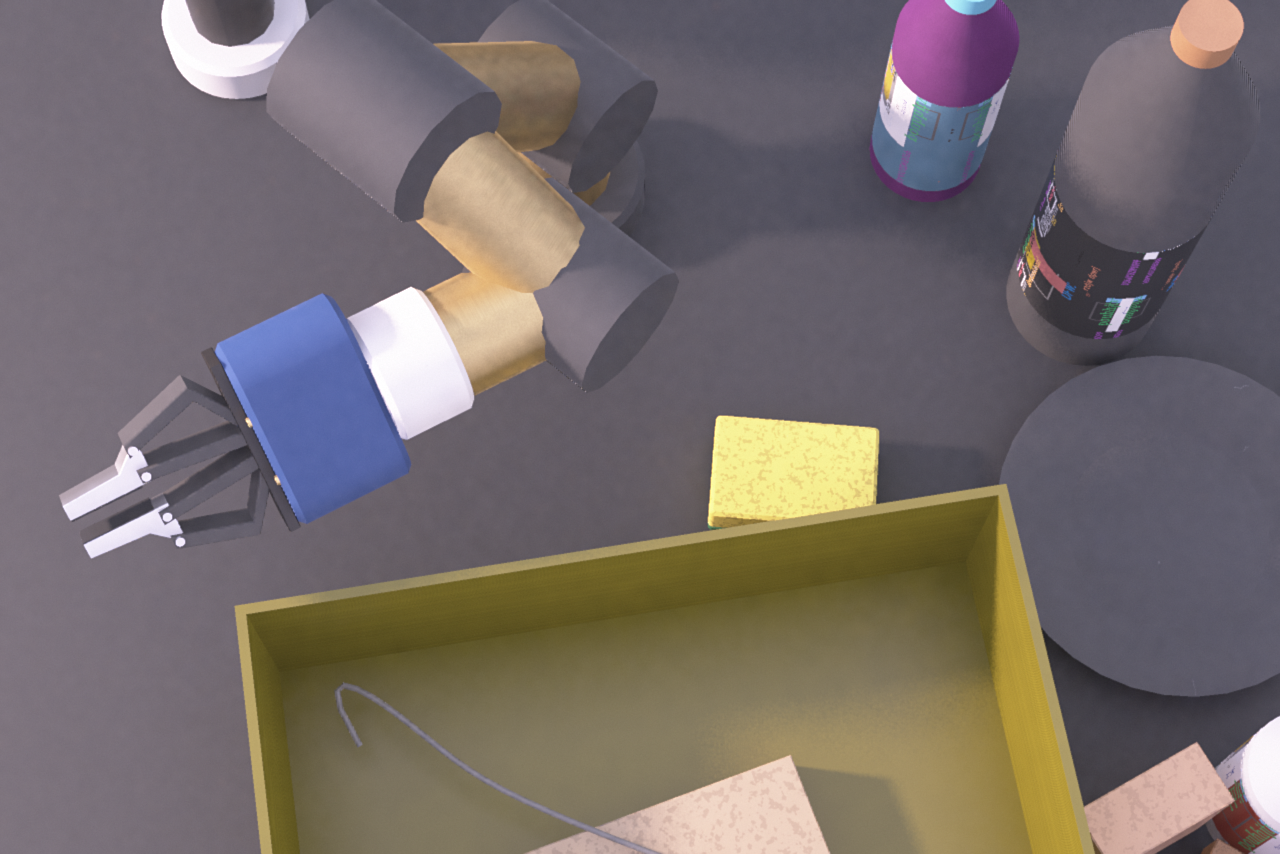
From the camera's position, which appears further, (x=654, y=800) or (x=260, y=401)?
(x=654, y=800)

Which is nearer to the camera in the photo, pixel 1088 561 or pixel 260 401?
pixel 260 401

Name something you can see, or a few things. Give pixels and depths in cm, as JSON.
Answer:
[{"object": "box", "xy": [1158, 805], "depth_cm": 112.7}, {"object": "bottle", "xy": [1134, 185], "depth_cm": 109.1}]

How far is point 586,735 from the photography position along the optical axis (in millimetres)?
1216

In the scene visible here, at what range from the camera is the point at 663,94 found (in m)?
1.360

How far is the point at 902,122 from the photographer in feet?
4.146

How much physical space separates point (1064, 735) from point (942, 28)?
1.249 ft

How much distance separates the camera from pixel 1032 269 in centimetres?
124.3

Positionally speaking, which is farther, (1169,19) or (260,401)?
(1169,19)

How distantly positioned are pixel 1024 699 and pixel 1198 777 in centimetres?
9.6

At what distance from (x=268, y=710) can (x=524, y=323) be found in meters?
0.248

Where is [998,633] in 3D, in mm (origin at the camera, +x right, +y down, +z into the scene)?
(194, 111, 1195)

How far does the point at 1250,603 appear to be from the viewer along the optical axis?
4.078 ft

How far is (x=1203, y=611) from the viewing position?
48.91 inches

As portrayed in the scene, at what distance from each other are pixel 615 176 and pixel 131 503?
338mm

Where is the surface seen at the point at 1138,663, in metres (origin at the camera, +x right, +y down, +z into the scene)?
(0.275, 0.130, 1.220)

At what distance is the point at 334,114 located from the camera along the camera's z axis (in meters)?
1.016

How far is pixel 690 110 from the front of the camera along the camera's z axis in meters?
1.356
